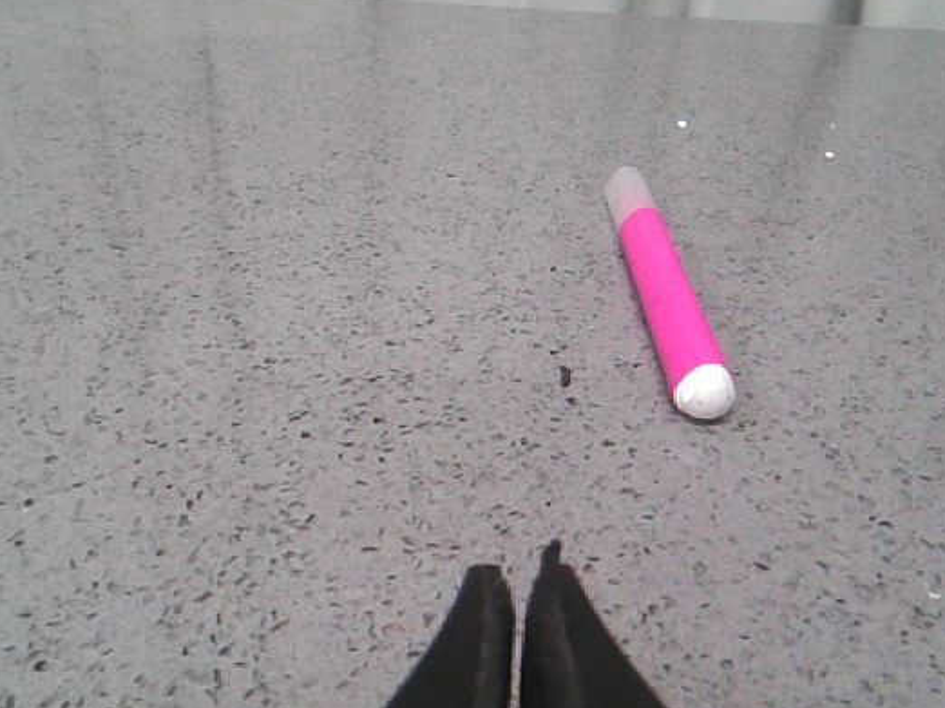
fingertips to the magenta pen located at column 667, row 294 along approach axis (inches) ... 5.6
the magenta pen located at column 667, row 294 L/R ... right
